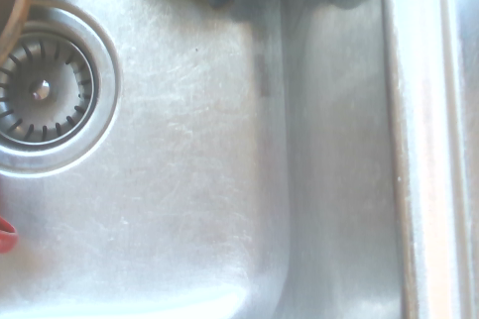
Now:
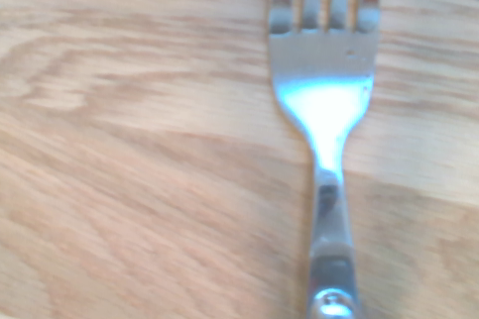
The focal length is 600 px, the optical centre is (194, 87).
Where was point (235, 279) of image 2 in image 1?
out of view
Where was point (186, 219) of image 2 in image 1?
out of view
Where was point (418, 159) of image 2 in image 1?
out of view
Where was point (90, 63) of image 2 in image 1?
out of view
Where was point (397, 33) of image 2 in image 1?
out of view
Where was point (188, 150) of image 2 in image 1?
out of view
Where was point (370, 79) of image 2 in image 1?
out of view
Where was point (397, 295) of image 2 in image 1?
out of view
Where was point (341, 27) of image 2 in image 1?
out of view
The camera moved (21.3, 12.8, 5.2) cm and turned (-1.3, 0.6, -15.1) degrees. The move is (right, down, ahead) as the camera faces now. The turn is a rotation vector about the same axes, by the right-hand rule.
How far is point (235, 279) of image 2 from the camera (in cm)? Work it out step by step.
Match in image 1: out of view, so can't triangulate
Depth by eye ~ 11.2 cm
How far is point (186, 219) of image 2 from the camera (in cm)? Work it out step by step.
Match in image 1: out of view, so can't triangulate
Depth by eye ~ 11.2 cm
